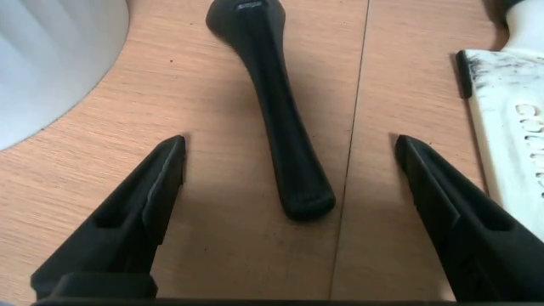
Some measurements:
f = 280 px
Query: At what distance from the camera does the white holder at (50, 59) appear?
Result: 13.0 centimetres.
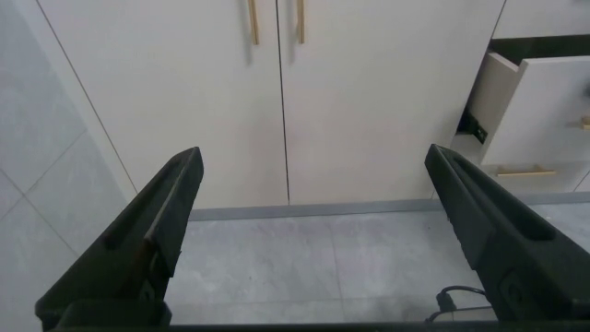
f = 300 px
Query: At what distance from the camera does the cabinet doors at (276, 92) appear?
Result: 64.8 centimetres.
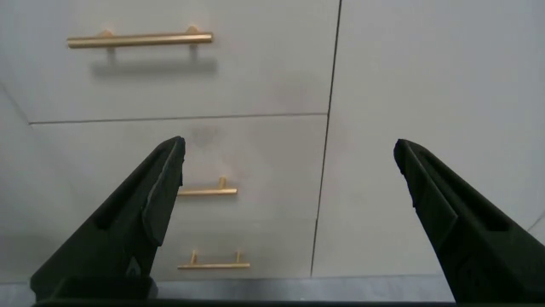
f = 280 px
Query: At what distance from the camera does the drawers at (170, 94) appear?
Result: 33.6 centimetres.
